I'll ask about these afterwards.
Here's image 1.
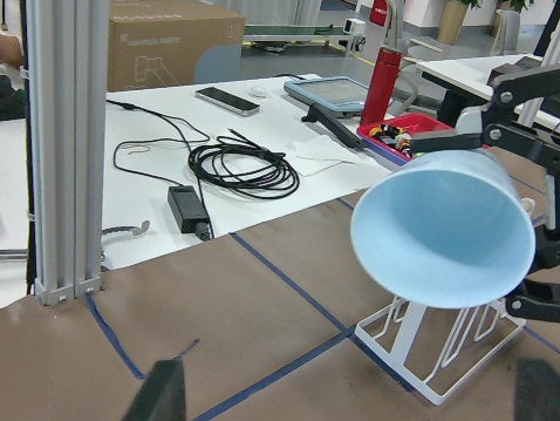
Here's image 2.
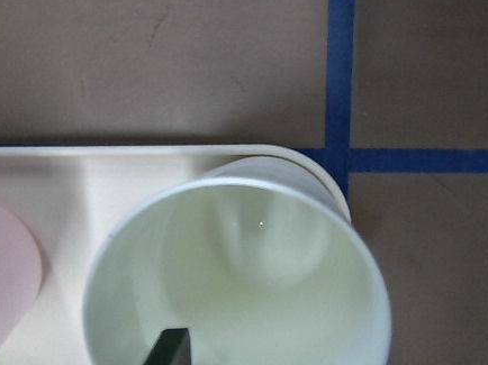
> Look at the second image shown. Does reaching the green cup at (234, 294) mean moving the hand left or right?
left
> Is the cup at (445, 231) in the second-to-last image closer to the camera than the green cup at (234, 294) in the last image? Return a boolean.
false
